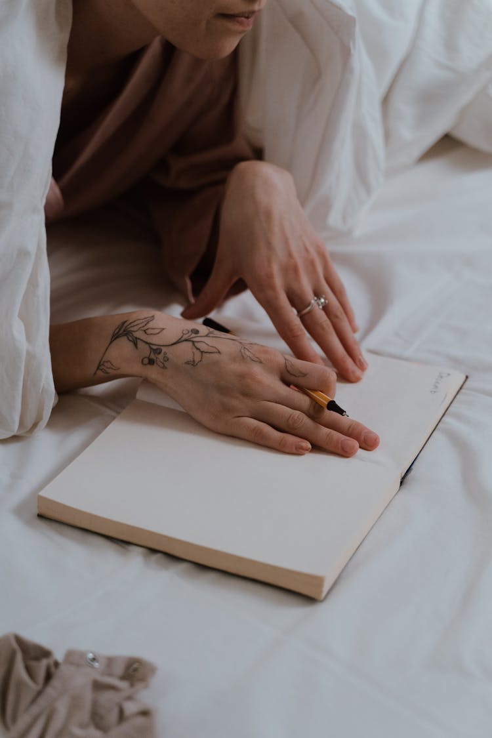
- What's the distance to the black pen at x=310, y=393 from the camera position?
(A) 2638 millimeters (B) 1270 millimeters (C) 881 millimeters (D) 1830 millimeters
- (C) 881 millimeters
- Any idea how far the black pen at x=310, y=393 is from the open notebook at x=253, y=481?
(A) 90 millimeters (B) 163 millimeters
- (A) 90 millimeters
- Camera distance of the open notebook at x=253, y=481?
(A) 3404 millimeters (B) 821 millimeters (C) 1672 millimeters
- (B) 821 millimeters
